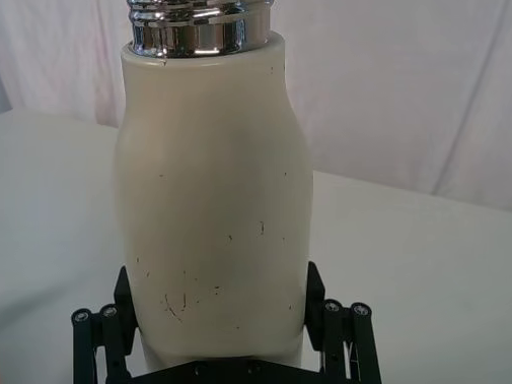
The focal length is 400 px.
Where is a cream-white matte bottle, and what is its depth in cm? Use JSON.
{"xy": [214, 171], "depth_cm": 11.1}
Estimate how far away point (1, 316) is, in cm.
31.3
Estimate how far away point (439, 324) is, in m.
0.284
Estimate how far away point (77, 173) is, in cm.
52.6
